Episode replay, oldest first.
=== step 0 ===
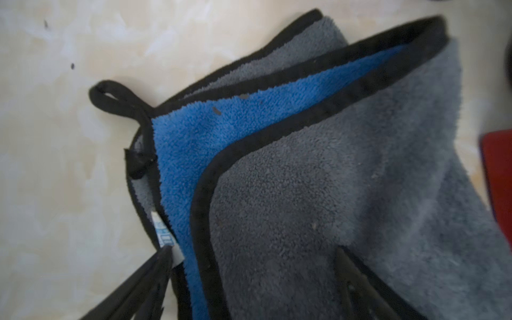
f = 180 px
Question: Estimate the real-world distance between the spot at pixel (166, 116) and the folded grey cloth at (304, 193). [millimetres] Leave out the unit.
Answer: 87

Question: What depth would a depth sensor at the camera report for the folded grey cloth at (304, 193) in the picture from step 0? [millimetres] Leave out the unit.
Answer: 96

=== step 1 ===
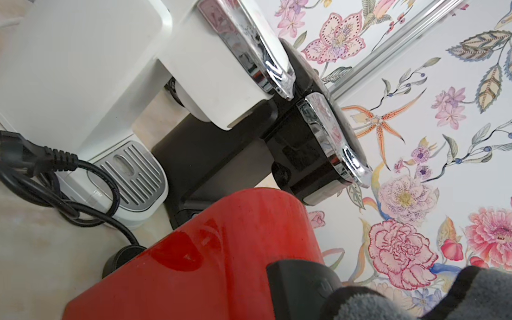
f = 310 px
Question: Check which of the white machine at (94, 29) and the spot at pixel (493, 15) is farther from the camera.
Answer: spot at pixel (493, 15)

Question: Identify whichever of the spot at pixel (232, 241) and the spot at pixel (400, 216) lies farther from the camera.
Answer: spot at pixel (400, 216)

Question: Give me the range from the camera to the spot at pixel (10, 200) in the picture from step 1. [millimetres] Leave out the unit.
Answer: 260

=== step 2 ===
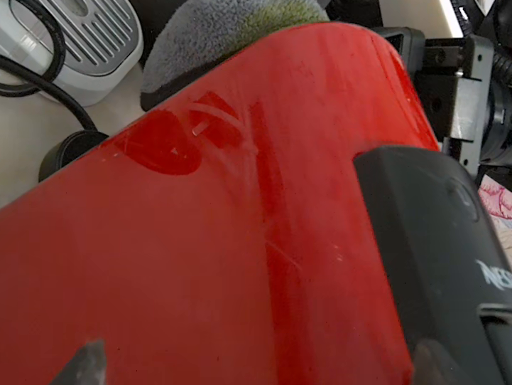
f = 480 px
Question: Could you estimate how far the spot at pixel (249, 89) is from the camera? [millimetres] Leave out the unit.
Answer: 153

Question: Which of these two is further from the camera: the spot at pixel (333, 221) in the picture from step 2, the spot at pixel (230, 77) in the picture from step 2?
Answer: spot at pixel (230, 77) in the picture from step 2

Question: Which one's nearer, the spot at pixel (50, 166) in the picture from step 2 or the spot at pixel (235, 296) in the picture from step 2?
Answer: spot at pixel (235, 296) in the picture from step 2

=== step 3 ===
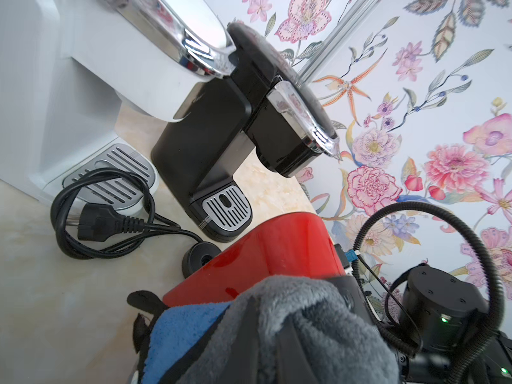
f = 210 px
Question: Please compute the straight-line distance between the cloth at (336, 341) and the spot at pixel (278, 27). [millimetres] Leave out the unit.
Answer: 662

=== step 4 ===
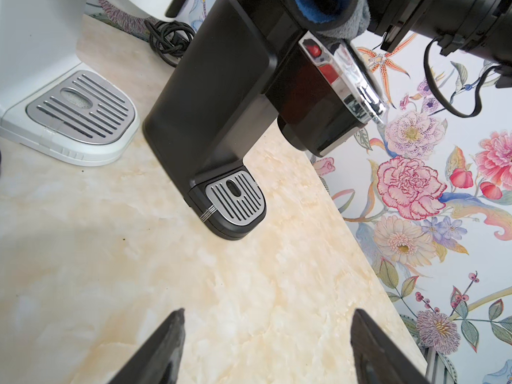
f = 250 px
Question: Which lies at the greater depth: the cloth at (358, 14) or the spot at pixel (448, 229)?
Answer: spot at pixel (448, 229)

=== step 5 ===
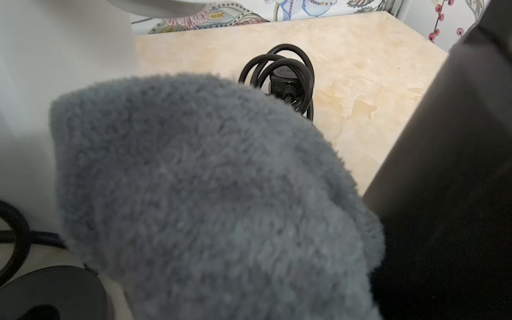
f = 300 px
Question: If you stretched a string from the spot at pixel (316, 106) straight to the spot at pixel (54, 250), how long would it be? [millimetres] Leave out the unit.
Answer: 249

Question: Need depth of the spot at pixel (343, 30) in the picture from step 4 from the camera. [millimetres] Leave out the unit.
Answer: 194

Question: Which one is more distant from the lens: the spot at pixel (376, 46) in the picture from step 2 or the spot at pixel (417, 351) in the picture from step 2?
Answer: spot at pixel (376, 46) in the picture from step 2

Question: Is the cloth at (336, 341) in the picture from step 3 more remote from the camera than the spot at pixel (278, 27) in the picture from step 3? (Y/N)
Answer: N

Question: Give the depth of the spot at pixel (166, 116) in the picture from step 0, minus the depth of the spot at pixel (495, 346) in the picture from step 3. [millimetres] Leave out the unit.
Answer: -125

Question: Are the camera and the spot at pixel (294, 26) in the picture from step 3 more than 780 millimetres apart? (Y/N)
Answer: N

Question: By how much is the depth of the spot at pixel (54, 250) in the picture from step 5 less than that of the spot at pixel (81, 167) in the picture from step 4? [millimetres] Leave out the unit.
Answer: 40

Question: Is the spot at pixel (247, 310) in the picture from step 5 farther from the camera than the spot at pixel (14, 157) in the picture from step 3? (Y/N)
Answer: N

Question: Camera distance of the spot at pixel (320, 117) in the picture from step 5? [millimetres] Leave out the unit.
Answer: 325

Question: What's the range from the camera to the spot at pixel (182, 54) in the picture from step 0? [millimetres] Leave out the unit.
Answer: 112

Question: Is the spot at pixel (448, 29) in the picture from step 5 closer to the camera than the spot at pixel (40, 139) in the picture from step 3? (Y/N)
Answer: N

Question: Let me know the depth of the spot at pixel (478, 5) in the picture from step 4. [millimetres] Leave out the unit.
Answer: 175

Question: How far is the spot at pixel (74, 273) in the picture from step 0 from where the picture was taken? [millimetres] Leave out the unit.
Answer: 105

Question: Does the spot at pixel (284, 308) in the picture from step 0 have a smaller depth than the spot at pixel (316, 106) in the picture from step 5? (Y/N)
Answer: Y

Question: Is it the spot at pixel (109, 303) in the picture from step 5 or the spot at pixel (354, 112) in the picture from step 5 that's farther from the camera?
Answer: spot at pixel (354, 112) in the picture from step 5

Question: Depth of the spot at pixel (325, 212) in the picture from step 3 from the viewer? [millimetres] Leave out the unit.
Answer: 718

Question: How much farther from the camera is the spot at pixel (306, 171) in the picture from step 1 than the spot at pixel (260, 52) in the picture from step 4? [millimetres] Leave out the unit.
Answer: 139

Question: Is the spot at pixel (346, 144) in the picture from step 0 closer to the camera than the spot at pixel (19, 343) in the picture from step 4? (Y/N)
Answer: Y

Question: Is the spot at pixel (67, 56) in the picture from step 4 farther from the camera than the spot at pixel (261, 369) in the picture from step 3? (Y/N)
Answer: Y

